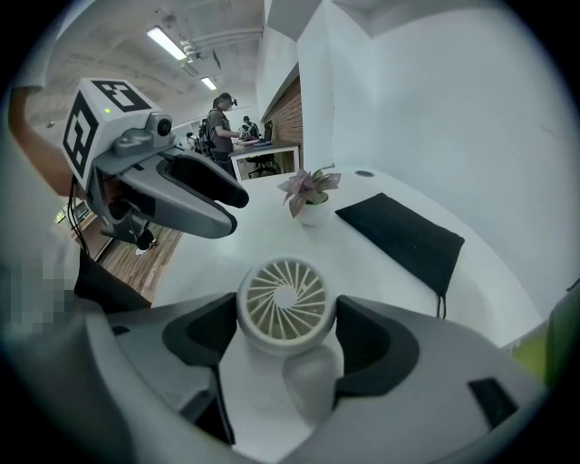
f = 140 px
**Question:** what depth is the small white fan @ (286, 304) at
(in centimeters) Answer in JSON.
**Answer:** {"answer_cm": 7.8}

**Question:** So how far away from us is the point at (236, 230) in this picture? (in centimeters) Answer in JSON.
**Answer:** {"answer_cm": 22.9}

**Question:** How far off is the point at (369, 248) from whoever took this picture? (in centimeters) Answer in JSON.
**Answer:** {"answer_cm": 17.6}

